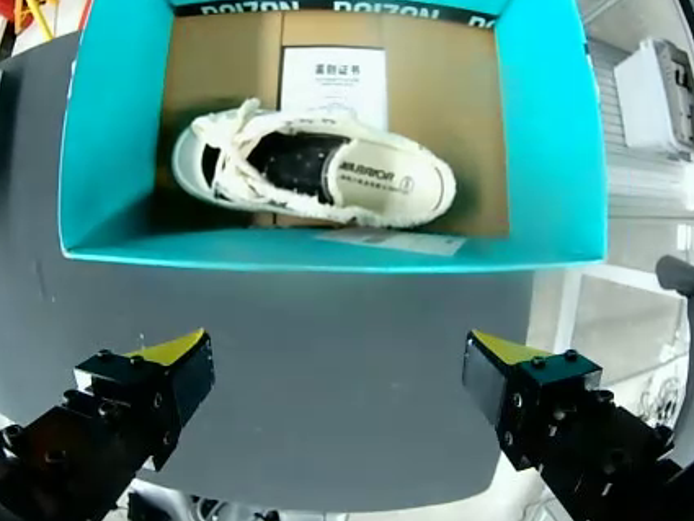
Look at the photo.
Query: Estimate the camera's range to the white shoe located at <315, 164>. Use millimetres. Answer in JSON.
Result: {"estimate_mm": 255}
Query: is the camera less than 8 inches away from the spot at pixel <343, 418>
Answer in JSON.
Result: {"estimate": false}
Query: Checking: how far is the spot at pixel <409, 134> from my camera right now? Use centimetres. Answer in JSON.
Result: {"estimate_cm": 33.2}
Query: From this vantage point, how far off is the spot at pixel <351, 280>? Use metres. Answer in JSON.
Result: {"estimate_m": 0.355}
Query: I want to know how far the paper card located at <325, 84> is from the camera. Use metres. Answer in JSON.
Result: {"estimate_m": 0.324}
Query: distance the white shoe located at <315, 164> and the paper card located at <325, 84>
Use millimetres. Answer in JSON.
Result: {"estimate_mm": 128}
